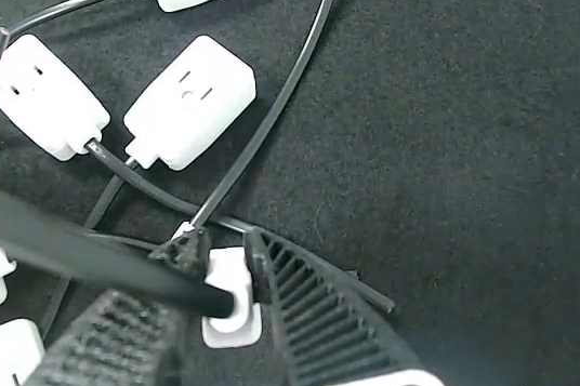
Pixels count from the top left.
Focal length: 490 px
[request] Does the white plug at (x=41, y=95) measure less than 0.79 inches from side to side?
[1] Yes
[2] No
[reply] 2
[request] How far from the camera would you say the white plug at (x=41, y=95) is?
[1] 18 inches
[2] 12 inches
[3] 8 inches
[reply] 3
